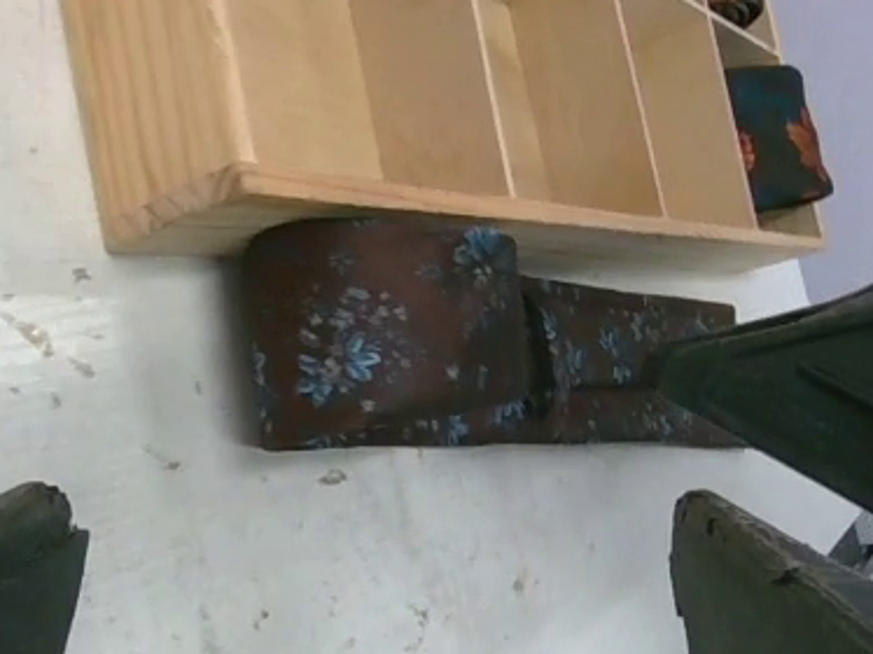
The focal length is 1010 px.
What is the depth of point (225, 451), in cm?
26.0
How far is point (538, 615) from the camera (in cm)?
35.7
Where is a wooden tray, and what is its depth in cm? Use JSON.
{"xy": [362, 26], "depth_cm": 32.9}
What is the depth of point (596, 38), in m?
0.396
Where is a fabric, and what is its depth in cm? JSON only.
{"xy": [790, 178], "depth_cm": 50.0}
